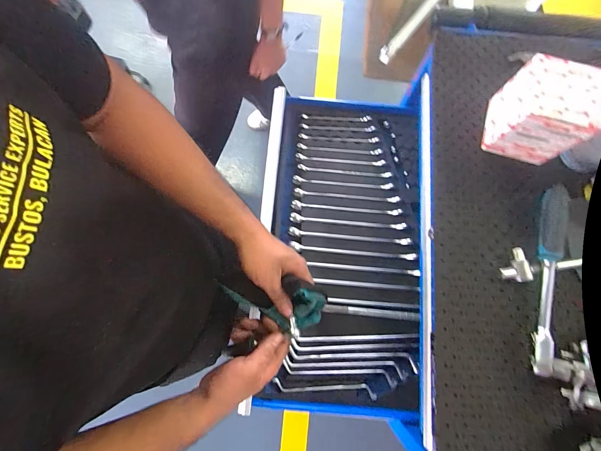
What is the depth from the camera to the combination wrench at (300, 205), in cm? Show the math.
Edge pixels: (291, 204), (401, 214)
Physical size across the line of sight ≈ 21.6 cm
Apparent size = √((401 - 291)² + (214 - 204)²) = 110 px
Focal length ≈ 300 px
Distance = focal length · physical size / apparent size = 300 · 21.6 / 110 = 58.9 cm
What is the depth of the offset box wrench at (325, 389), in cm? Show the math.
Edge pixels: (276, 385), (376, 393)
Physical size across the line of sight ≈ 17.3 cm
Apparent size = √((376 - 276)² + (393 - 385)²) = 100 px
Distance = focal length · physical size / apparent size = 300 · 17.3 / 100 = 51.9 cm
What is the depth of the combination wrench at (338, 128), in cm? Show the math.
Edge pixels: (301, 127), (375, 129)
Physical size across the line of sight ≈ 15.5 cm
Apparent size = √((375 - 301)² + (129 - 127)²) = 74 px
Distance = focal length · physical size / apparent size = 300 · 15.5 / 74 = 62.8 cm
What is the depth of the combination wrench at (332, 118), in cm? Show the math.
Edge pixels: (301, 117), (372, 119)
Physical size across the line of sight ≈ 14.8 cm
Apparent size = √((372 - 301)² + (119 - 117)²) = 71 px
Distance = focal length · physical size / apparent size = 300 · 14.8 / 71 = 62.5 cm
